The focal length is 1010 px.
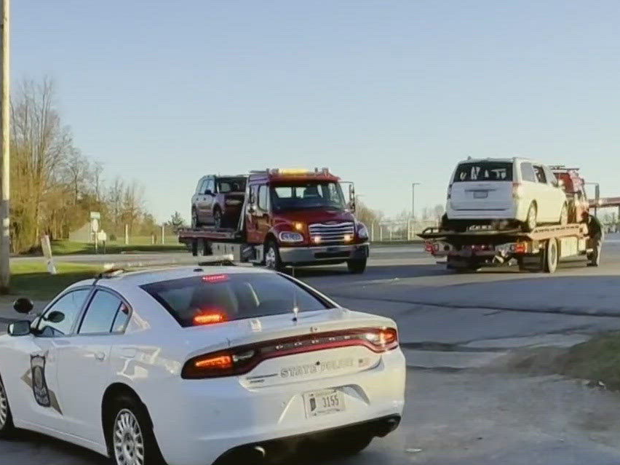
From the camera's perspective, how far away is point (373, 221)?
69025 mm

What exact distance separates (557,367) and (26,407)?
17.7 feet

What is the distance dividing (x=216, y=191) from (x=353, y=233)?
623cm

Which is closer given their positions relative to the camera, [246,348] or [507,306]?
[246,348]

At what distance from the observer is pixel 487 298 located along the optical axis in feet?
57.2

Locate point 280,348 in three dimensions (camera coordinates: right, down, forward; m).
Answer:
(-0.18, 0.73, 6.32)

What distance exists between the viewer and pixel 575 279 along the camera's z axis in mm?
19871

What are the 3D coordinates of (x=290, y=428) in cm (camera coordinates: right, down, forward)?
(-12, 121, 624)

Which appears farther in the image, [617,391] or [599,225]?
[599,225]

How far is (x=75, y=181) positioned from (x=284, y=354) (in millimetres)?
75638

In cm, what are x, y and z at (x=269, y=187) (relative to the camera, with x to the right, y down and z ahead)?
(-98, -110, 2475)

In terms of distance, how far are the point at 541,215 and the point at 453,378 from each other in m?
13.5

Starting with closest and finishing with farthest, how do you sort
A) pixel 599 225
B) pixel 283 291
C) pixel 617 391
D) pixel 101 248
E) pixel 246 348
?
pixel 246 348, pixel 283 291, pixel 617 391, pixel 599 225, pixel 101 248

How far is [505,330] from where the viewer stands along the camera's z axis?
44.8 feet

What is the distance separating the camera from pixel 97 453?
7583 mm

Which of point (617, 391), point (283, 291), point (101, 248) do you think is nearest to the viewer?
point (283, 291)

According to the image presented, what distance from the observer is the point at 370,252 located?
4271 centimetres

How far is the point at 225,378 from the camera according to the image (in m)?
6.18

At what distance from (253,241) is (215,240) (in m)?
3.59

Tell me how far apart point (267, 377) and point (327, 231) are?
18264 mm

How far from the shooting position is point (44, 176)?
7336 cm

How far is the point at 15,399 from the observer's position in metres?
8.48

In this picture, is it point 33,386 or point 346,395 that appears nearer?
point 346,395
